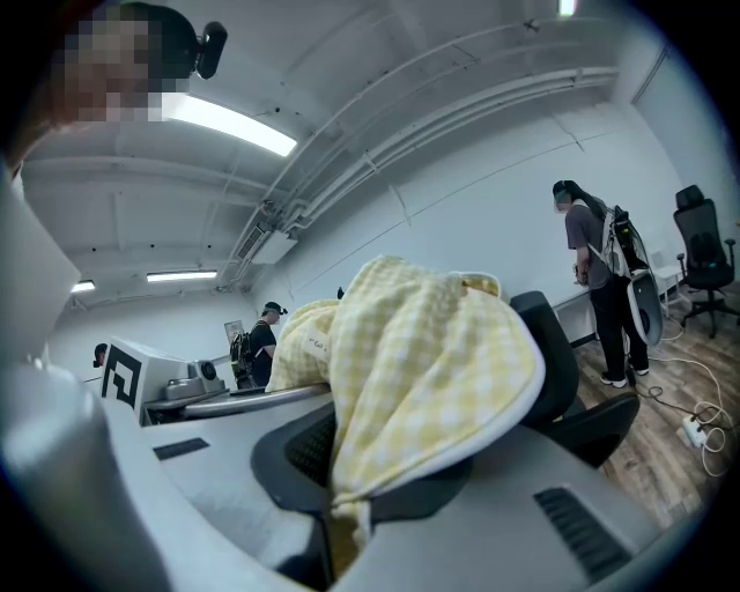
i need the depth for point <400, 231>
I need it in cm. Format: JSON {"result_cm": 201}
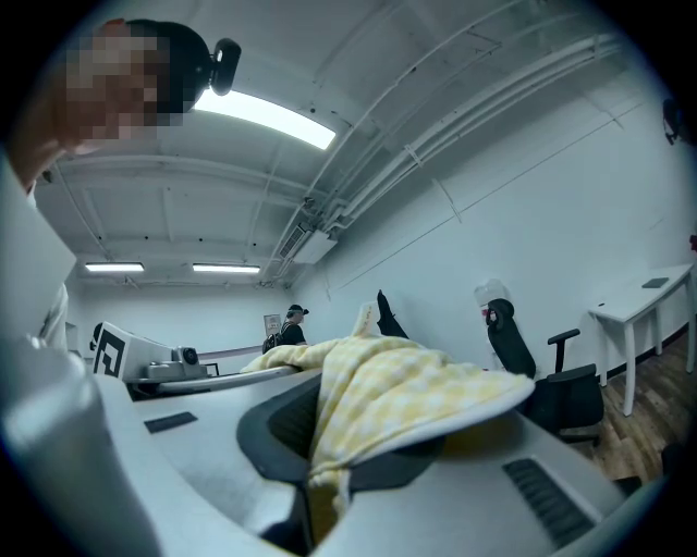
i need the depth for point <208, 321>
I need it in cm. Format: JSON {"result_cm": 285}
